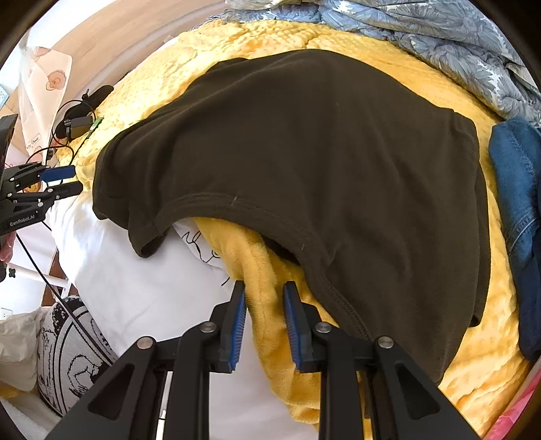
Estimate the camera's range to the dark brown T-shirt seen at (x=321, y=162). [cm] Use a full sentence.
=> The z-distance from the camera to the dark brown T-shirt seen at (x=321, y=162) is 16.1 cm.
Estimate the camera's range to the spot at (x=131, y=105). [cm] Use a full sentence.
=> The z-distance from the camera to the spot at (x=131, y=105) is 37.7 cm.
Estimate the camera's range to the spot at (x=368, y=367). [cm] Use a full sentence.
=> The z-distance from the camera to the spot at (x=368, y=367) is 6.3 cm.
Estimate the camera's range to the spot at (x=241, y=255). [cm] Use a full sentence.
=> The z-distance from the camera to the spot at (x=241, y=255) is 12.9 cm.
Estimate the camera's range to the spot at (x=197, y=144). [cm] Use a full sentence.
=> The z-distance from the camera to the spot at (x=197, y=144) is 16.1 cm.
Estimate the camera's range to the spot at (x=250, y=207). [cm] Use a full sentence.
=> The z-distance from the camera to the spot at (x=250, y=207) is 13.2 cm.
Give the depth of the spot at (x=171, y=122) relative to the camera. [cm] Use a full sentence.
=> The spot at (x=171, y=122) appears at a camera distance of 16.1 cm.
